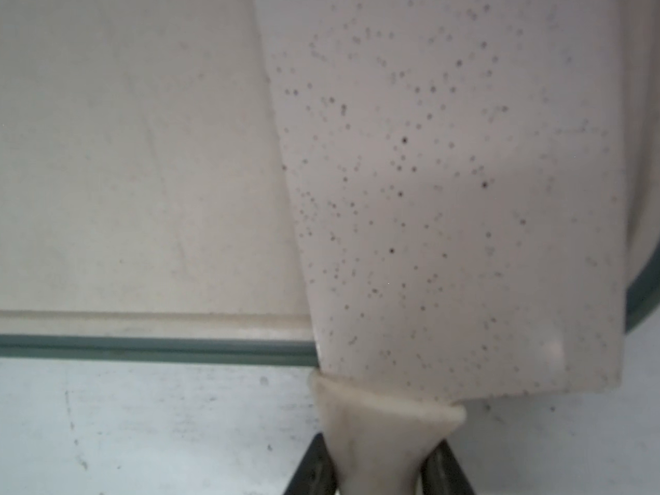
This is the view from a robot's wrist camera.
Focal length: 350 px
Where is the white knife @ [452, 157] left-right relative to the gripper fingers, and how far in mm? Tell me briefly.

17 mm right, roughly.

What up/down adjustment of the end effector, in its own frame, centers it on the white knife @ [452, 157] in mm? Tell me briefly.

Offset is 72 mm up.

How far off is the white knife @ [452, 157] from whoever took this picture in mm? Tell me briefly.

That's 71 mm.

